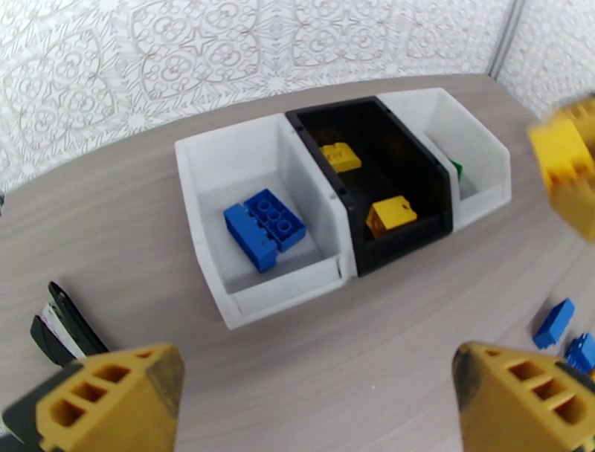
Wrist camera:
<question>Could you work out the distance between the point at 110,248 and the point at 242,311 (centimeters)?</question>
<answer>18.8 cm</answer>
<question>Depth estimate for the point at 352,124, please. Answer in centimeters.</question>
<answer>36.5 cm</answer>
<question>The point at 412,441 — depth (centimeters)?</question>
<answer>20.4 cm</answer>
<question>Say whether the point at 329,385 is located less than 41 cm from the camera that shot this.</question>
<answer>yes</answer>
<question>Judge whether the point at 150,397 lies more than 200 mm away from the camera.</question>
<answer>no</answer>
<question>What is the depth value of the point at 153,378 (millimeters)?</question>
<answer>71 mm</answer>
